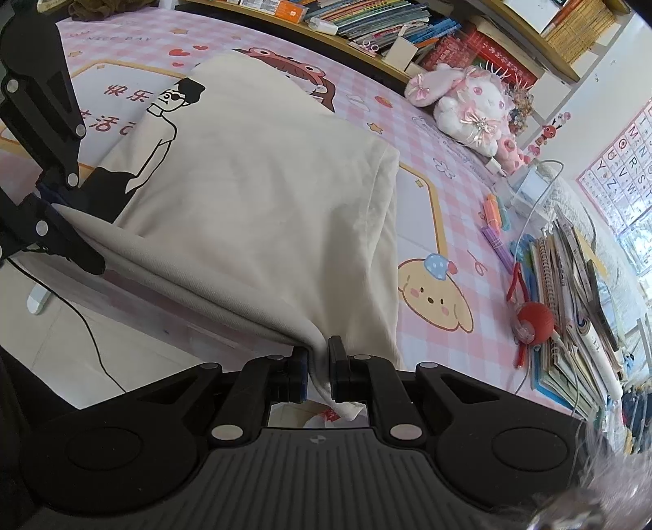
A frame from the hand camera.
The camera is separated from the spot at pixel <118, 80> by 10.0 inches.
The camera is separated from the spot at pixel <245, 20> by 19.5 inches.
The camera is separated from the spot at pixel <419, 87> by 20.2 inches.
The camera is separated from the spot at pixel <358, 108> by 16.4 inches.
The camera is separated from the spot at pixel <152, 191> by 7.2 inches.
